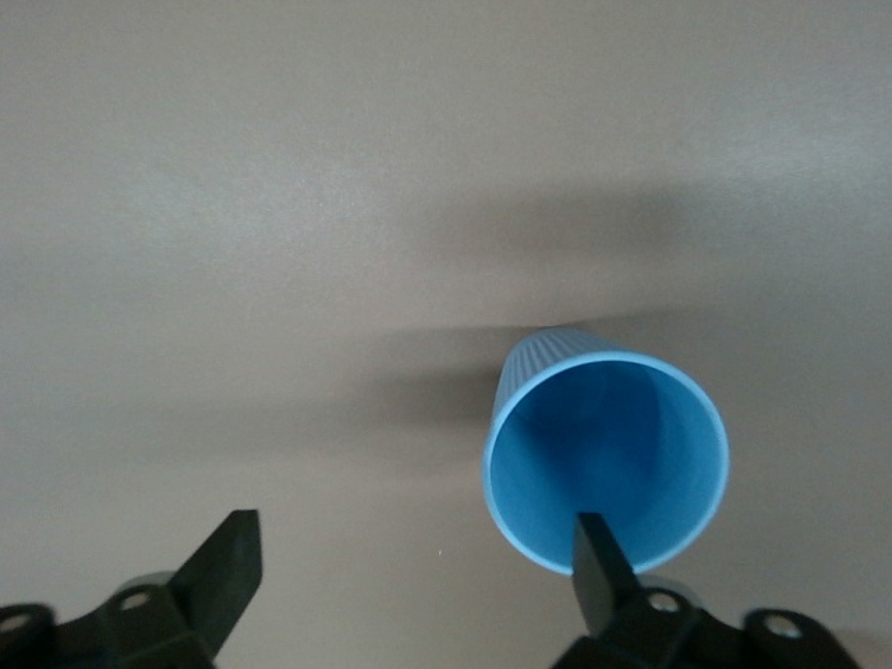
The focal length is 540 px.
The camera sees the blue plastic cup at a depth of 10.9 inches.
